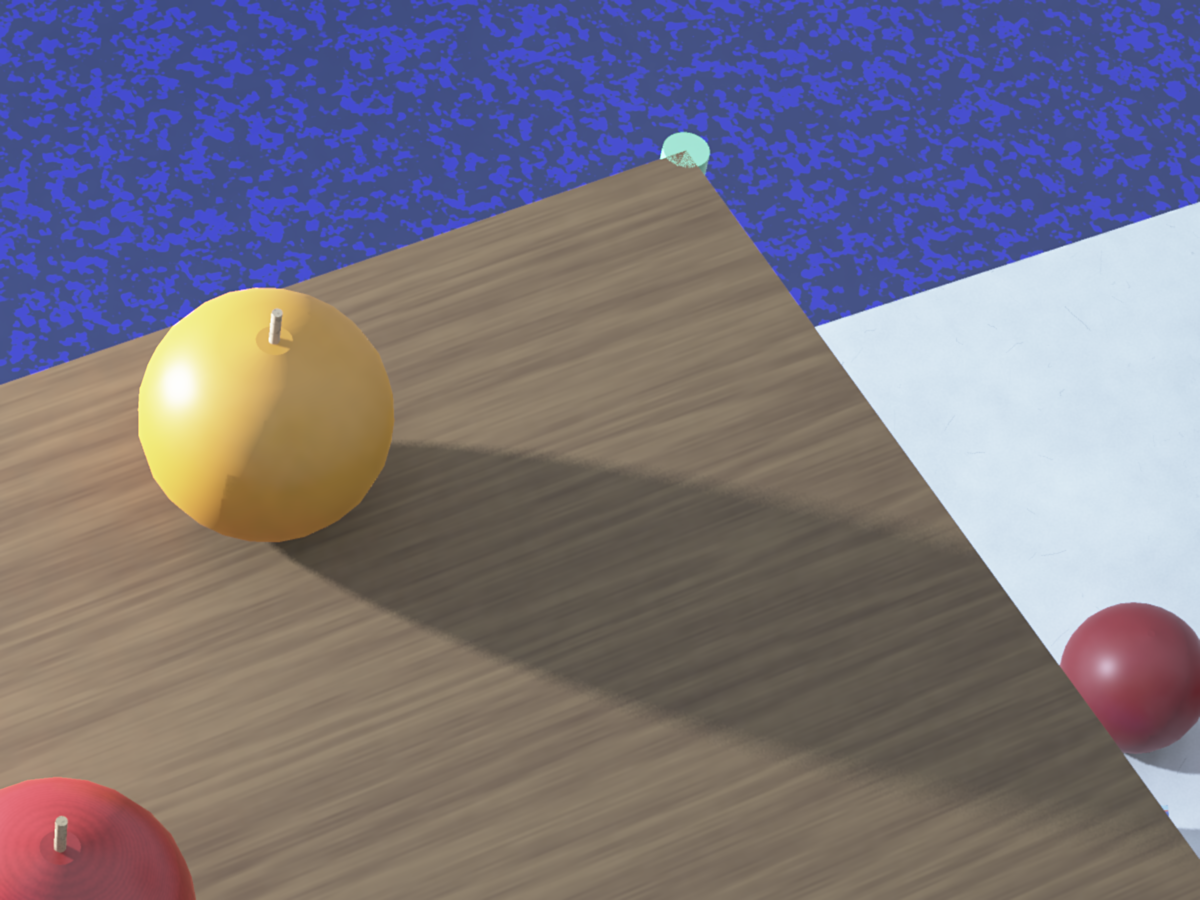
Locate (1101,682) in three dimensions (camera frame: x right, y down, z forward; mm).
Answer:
(186, 86, 1652)

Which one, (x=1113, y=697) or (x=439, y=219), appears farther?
(x=439, y=219)

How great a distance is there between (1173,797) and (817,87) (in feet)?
4.912

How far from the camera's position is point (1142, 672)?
5.408ft

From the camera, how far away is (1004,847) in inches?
41.18

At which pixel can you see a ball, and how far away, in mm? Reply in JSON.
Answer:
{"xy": [1137, 674], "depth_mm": 1648}

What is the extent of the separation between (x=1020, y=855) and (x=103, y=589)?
225mm

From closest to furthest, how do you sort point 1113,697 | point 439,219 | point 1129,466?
1. point 1113,697
2. point 1129,466
3. point 439,219

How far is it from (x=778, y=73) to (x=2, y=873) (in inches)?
87.70

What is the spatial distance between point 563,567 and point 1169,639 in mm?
616

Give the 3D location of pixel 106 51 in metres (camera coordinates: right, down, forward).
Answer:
(-0.339, -0.273, 3.063)

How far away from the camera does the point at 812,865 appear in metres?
1.036

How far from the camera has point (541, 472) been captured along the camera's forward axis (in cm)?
109.8

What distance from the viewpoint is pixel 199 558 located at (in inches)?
42.08

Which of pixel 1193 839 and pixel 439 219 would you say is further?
pixel 439 219

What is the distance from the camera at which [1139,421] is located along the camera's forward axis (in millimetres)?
1792

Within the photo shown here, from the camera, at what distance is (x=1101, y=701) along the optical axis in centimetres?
165.4

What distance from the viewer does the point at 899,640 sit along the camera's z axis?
1080mm
